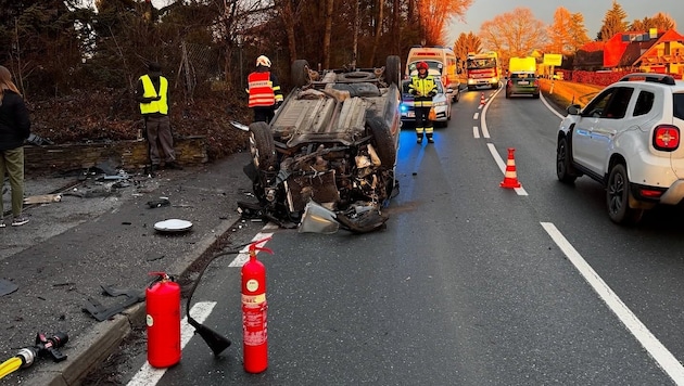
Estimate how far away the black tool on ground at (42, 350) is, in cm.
362.1
